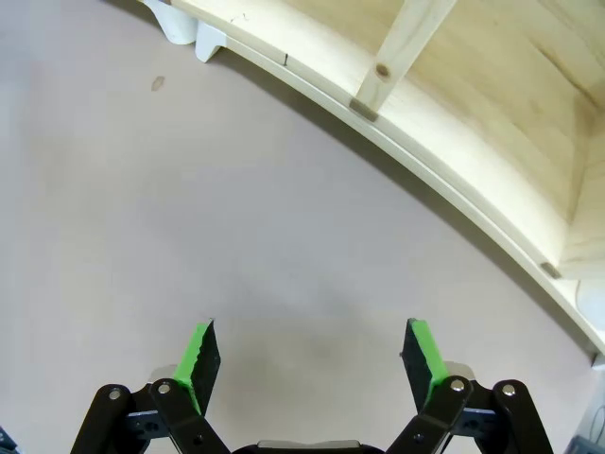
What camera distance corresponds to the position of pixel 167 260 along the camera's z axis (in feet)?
0.80

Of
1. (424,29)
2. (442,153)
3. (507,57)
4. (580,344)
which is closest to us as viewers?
(424,29)

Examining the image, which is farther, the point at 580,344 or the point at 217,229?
the point at 580,344

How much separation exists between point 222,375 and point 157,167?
169 millimetres

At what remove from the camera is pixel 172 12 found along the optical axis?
23.9cm

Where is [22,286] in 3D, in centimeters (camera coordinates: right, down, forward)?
(-24.2, 4.4, 22.2)

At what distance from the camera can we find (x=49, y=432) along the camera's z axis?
20.4cm

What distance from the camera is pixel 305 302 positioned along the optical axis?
0.830ft

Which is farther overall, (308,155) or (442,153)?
(308,155)

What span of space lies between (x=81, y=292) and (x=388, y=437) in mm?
275

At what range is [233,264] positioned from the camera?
0.25 m

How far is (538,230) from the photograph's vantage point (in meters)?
0.21

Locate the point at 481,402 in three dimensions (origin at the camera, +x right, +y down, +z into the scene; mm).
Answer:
(55, 51, 87)

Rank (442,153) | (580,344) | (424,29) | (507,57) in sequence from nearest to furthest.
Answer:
(424,29) < (442,153) < (507,57) < (580,344)

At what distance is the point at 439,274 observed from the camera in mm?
269

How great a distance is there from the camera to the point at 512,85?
227 millimetres

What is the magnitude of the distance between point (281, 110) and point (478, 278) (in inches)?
8.84

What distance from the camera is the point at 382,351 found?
0.833ft

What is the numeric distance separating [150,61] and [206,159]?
119 mm

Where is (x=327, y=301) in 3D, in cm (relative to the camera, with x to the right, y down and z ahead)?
(1.9, 5.0, 25.5)

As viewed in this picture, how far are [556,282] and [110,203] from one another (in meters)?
0.37

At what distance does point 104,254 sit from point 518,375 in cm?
38.3

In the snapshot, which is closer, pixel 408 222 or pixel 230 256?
pixel 230 256
